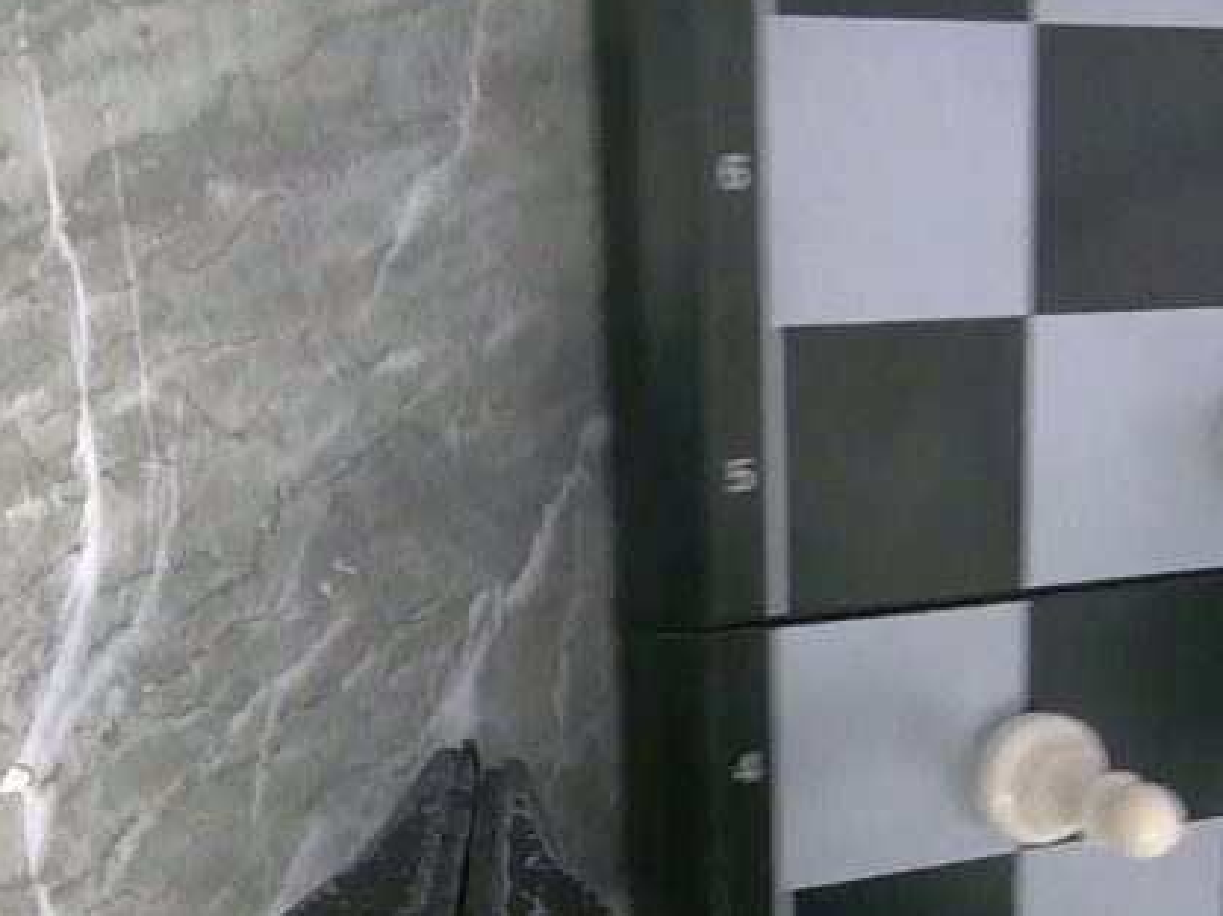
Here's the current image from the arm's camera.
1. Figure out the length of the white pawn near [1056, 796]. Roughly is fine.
It measures roughly 2 centimeters.
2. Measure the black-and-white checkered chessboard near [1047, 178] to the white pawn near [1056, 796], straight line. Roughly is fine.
Just about 7 centimeters.
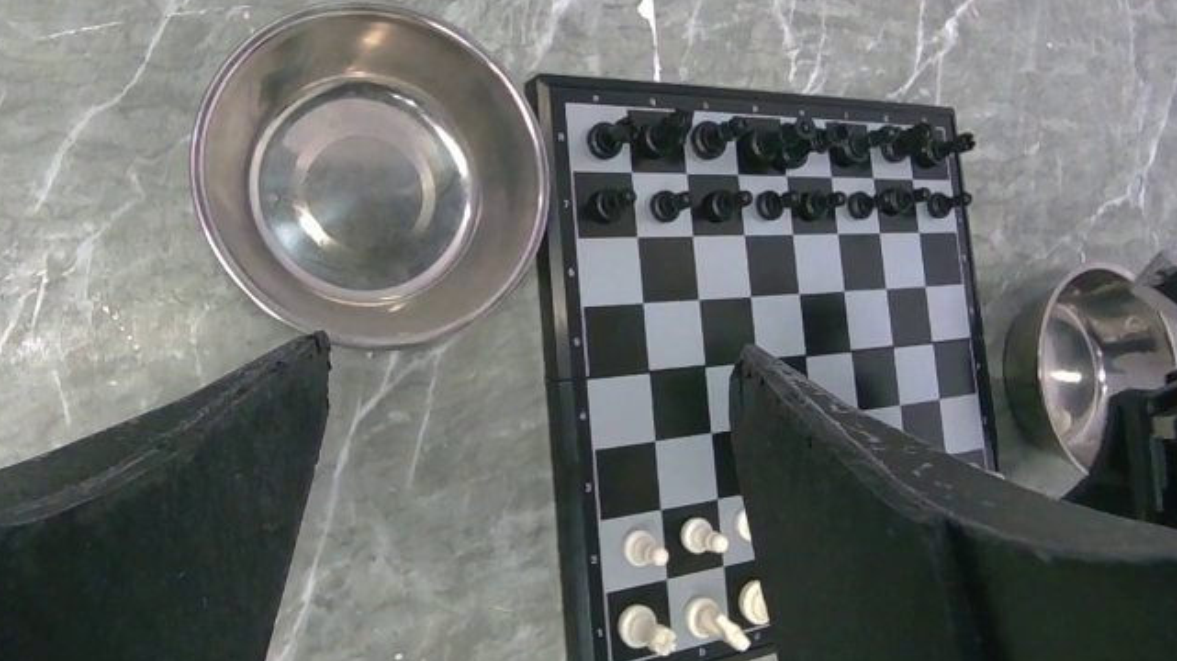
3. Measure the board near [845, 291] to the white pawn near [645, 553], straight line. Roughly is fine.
Just about 18 centimeters.
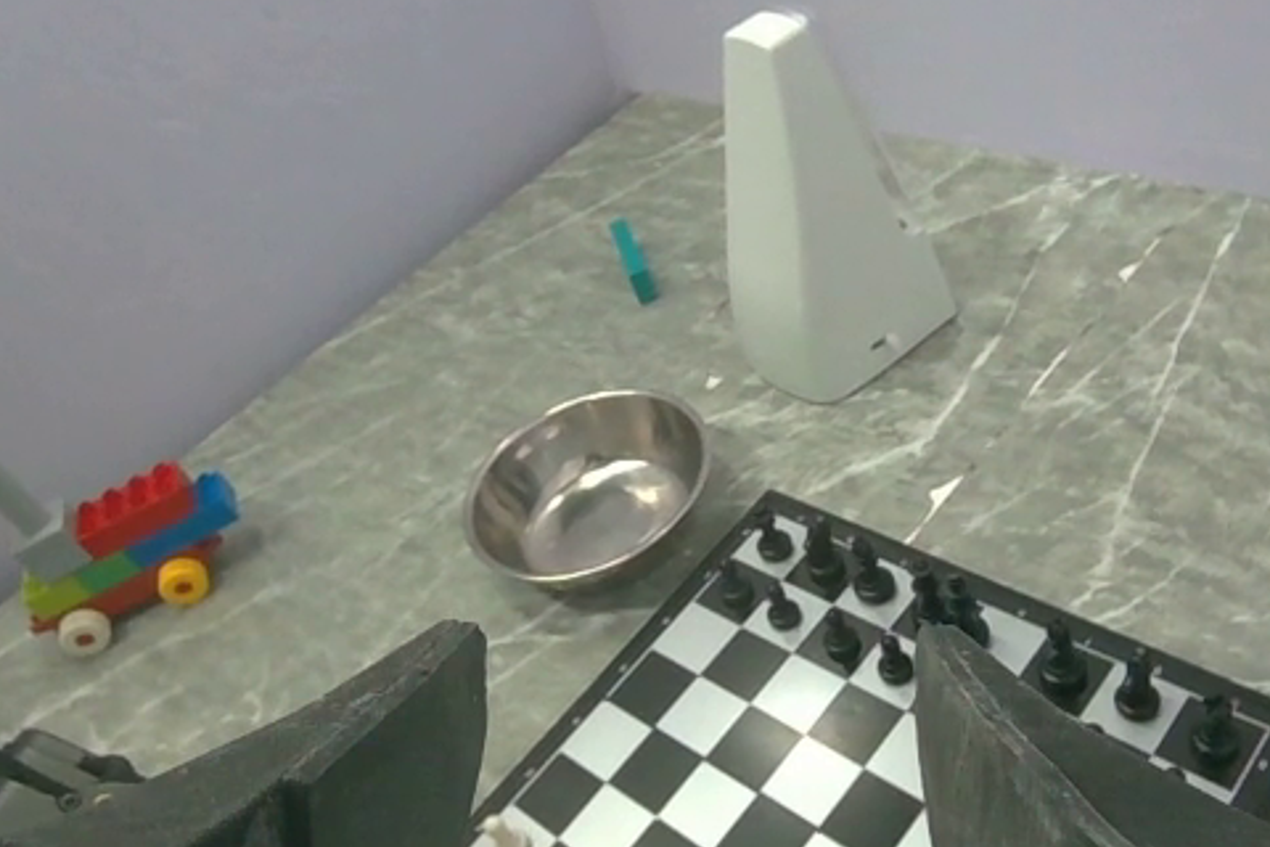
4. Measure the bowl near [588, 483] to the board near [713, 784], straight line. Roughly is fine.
Just about 23 centimeters.
